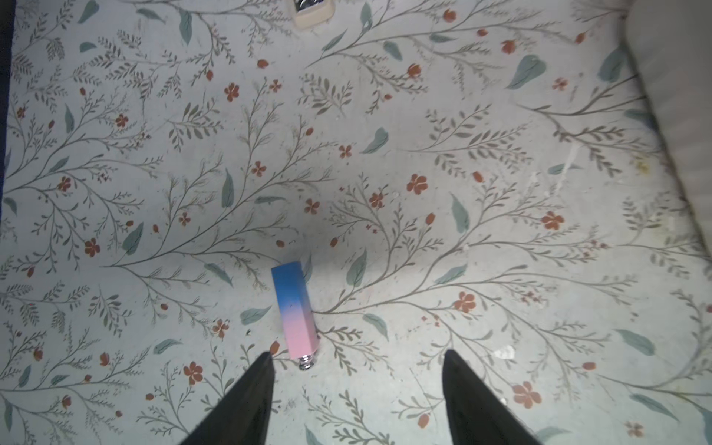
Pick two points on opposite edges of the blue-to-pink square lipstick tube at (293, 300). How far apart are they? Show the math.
Actual span ≈ 8.4 cm
Opposite edges: (285, 264), (308, 368)
Span in the image = sqrt((308 - 285)^2 + (368 - 264)^2) = 107 px
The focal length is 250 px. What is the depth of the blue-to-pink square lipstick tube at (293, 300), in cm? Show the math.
Depth = focal length * actual span / span in the image = 250 * 8.4 / 107 = 19.6 cm
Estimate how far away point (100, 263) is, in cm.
25.1
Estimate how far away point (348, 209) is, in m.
0.215
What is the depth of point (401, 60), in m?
0.217
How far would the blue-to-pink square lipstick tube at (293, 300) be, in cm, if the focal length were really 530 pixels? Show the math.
Depth = focal length * actual span / span in the image = 530 * 8.4 / 107 = 41.6 cm
